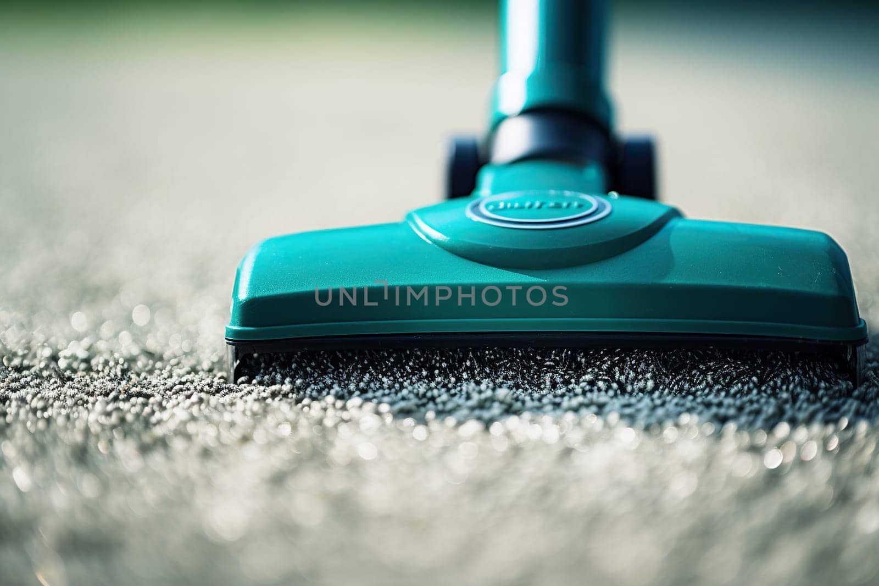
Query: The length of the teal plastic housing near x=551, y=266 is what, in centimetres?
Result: 26 centimetres
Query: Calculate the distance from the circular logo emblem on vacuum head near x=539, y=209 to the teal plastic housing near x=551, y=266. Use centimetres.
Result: 4 centimetres
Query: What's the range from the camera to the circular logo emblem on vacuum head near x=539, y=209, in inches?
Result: 23 inches
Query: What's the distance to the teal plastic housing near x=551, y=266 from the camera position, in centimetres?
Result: 54 centimetres
